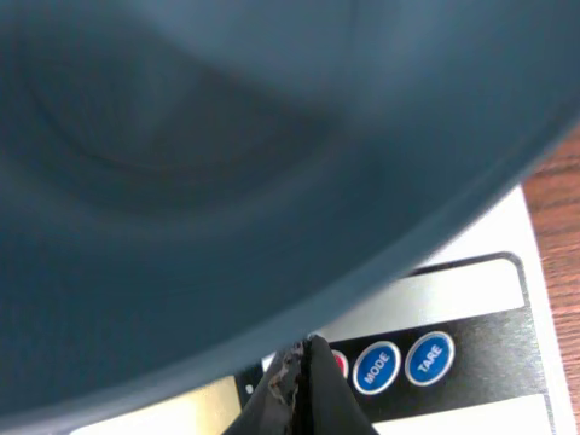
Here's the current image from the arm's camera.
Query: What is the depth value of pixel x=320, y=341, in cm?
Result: 8.9 cm
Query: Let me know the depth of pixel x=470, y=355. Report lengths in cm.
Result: 10.3 cm
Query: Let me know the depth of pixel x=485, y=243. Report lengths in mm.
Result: 103 mm
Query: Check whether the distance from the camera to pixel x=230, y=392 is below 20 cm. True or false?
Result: True
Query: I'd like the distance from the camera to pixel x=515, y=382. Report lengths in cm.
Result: 10.1 cm
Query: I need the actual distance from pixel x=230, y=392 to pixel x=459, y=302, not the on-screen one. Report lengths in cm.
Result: 6.8 cm
